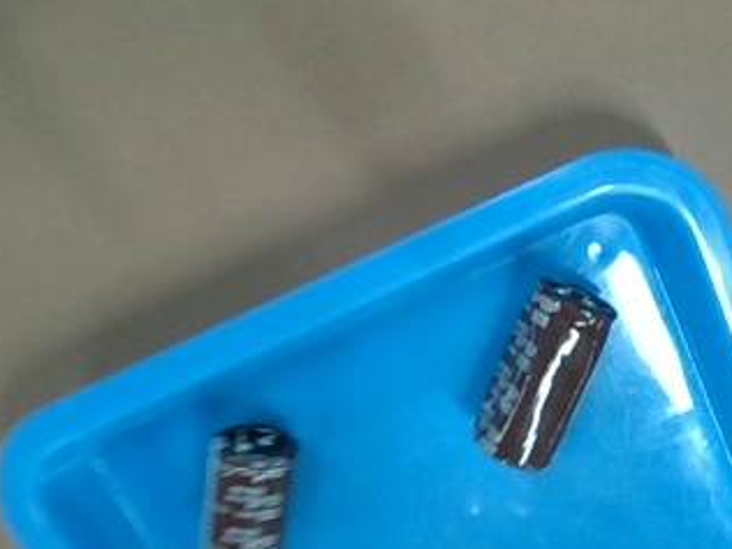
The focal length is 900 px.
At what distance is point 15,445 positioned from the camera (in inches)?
12.15

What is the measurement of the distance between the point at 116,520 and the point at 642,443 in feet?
0.649

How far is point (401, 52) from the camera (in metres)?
0.297

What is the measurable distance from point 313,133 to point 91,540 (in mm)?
166

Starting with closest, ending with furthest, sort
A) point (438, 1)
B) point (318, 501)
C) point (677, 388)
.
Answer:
1. point (438, 1)
2. point (677, 388)
3. point (318, 501)

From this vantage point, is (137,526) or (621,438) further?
(137,526)

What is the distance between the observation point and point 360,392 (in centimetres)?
32.4

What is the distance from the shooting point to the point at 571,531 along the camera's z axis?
0.332 metres

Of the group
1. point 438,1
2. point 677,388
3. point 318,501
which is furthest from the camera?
point 318,501

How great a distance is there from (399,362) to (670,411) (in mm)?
102

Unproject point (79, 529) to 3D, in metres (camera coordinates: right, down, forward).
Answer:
(-0.101, 0.091, 0.328)

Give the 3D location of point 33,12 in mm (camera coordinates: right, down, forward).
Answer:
(-102, -80, 304)

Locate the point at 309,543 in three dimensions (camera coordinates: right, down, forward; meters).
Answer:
(-0.021, 0.103, 0.340)

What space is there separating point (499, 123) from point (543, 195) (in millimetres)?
39

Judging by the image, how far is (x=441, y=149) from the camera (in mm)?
304

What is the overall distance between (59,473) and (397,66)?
179 millimetres

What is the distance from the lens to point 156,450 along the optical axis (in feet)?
1.101

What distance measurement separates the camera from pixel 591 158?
0.268 meters

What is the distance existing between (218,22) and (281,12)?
2.0 cm

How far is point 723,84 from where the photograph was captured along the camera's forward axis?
290 mm

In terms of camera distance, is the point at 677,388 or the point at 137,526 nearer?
the point at 677,388

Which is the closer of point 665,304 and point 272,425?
point 665,304

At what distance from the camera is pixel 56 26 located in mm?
305
